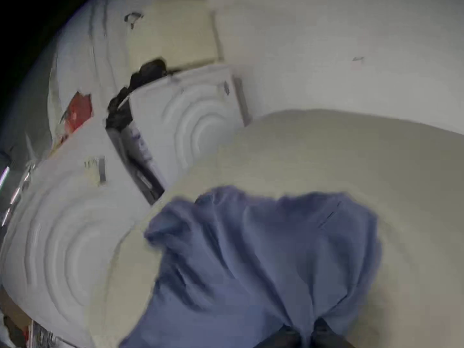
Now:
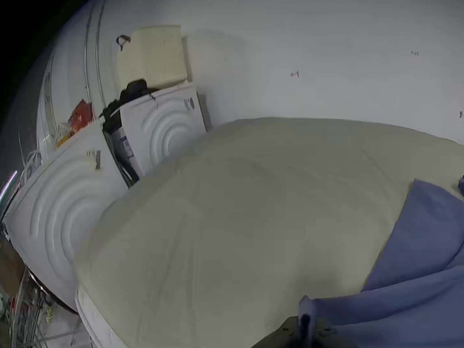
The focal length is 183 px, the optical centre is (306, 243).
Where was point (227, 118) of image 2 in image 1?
[272, 108]
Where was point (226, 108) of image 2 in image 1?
[269, 96]
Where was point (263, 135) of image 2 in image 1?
[339, 140]
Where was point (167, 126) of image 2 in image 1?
[197, 117]
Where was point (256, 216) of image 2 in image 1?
out of view
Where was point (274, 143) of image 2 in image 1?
[369, 163]
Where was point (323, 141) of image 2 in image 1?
[431, 169]
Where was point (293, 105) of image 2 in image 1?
[356, 98]
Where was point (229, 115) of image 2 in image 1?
[272, 104]
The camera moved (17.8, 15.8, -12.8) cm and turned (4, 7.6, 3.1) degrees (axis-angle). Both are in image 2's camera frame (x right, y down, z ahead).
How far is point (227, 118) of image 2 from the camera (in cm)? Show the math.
Same point in image 1: (272, 108)
Lens distortion: too large to triangulate
Estimated depth ≈ 95.3 cm
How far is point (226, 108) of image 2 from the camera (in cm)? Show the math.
Same point in image 1: (269, 96)
Lens distortion: too large to triangulate
Estimated depth ≈ 89.9 cm
